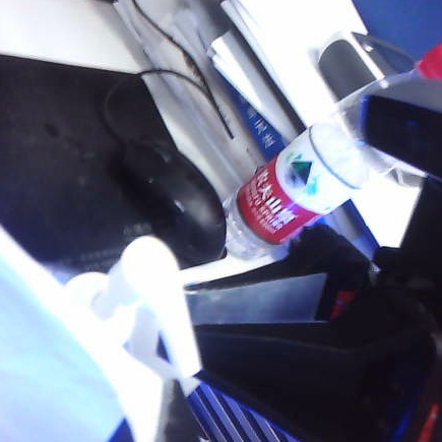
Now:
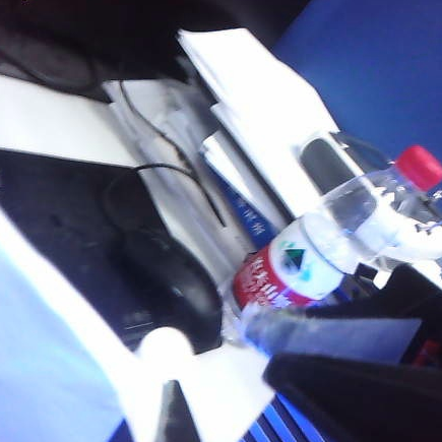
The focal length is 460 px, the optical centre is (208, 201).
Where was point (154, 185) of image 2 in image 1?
[159, 92]
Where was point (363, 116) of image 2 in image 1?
[396, 15]
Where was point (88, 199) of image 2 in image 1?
[88, 107]
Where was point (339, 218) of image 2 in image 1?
[352, 129]
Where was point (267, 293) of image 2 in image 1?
[272, 206]
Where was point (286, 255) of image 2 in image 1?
[292, 168]
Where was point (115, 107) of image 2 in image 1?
[119, 5]
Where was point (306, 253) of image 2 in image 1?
[313, 166]
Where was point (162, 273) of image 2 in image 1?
[162, 185]
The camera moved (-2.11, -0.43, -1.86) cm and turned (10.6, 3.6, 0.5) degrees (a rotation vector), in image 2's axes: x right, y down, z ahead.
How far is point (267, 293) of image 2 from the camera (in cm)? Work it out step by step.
In image 1: (272, 206)
Lens distortion: small
Without the rotation = (272, 206) rotated by (-10.6, -3.6, -0.5) degrees = (244, 292)
Shift in x = 244 − 267 = -23 px
Pixels from centre = 244 − 208 = 36 px
Depth = (focal length × move right − pixels from centre × move ahead) / shift = (460 × (-2.11) − 36 × (-1.86)) / (-23) = (-970.6 − (-66.96)) / (-23) = -903.64 / (-23) = 39.3 cm
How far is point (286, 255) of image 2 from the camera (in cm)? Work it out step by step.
In image 1: (292, 168)
Lens distortion: small
Without the rotation = (292, 168) rotated by (-10.6, -3.6, -0.5) degrees = (263, 253)
Shift in x = 263 − 286 = -23 px
Pixels from centre = 263 − 208 = 55 px
Depth = (focal length × move right − pixels from centre × move ahead) / shift = (460 × (-2.11) − 55 × (-1.86)) / (-23) = (-970.6 − (-102.3)) / (-23) = -868.3 / (-23) = 37.8 cm
